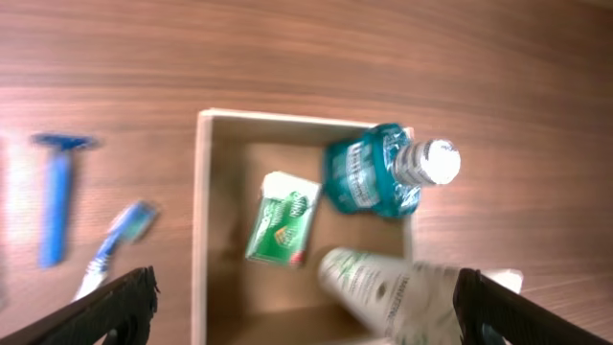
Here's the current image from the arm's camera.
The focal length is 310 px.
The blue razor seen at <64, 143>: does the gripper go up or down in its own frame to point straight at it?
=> down
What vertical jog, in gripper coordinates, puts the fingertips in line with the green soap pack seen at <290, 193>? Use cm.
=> down by 8.7
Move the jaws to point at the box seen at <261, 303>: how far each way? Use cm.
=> left by 4.9; down by 19.5
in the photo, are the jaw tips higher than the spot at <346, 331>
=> yes
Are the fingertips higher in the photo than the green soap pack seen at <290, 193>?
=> no
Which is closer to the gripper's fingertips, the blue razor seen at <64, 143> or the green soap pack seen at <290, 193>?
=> green soap pack
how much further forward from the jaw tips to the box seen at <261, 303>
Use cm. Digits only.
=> 16.2
